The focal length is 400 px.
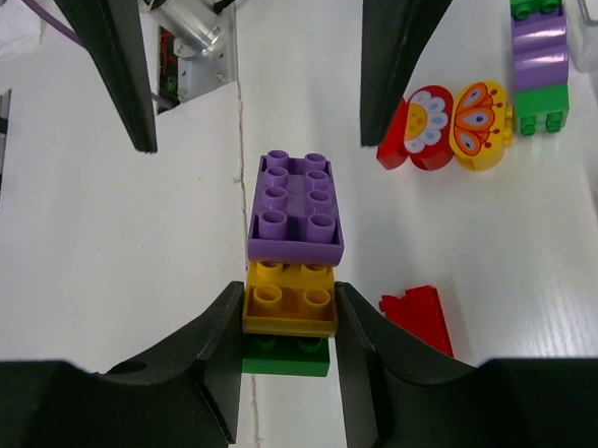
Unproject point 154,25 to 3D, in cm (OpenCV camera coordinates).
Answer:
(-20.6, -28.2, 57.2)

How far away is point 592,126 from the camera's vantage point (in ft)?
0.975

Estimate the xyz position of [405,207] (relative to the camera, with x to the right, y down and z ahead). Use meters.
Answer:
(0.093, -0.014, 0.353)

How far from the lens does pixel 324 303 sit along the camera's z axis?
0.129 meters

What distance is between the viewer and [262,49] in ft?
1.551

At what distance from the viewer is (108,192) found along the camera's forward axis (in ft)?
1.803

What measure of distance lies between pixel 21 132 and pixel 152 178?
374mm

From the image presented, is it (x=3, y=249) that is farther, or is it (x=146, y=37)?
(x=3, y=249)

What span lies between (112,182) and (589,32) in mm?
534

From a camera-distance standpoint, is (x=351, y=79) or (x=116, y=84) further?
(x=351, y=79)

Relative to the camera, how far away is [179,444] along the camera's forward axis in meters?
0.061

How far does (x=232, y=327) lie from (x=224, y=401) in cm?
2.0

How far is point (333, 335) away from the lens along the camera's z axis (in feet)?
0.429

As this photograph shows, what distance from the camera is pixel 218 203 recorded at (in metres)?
0.450

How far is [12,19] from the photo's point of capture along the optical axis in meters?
0.775

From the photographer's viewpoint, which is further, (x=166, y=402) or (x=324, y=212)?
(x=324, y=212)

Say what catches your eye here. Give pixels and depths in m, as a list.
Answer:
- purple brick [295, 205]: 0.145 m
- yellow-orange brick [290, 298]: 0.134 m
- green brick [287, 357]: 0.140 m

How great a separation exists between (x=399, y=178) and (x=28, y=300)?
1.868 feet
